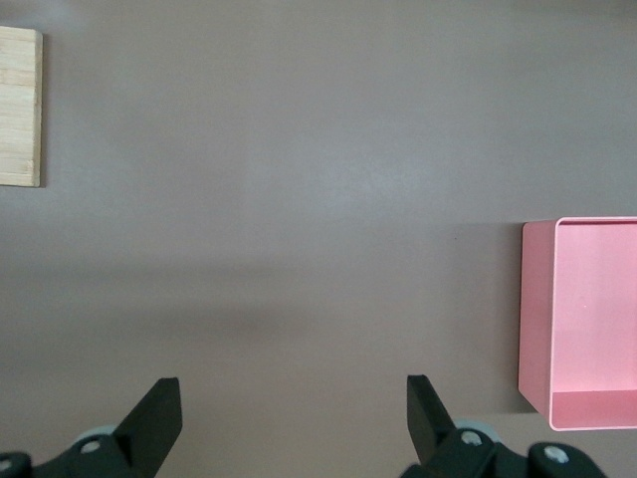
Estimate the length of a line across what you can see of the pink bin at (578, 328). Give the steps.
Physical size ~ 34.0 cm
Edge pixels: (577, 218), (577, 429)
Apparent size = 429 - 218 = 211 px
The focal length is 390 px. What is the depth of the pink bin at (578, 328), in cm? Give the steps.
Depth = focal length * physical size / apparent size = 390 * 34.0 / 211 = 62.8 cm
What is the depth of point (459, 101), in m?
0.637
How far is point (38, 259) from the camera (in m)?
0.623
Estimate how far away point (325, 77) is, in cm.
62.6
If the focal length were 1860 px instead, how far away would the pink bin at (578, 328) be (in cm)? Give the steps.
Depth = focal length * physical size / apparent size = 1860 * 34.0 / 211 = 299.7 cm
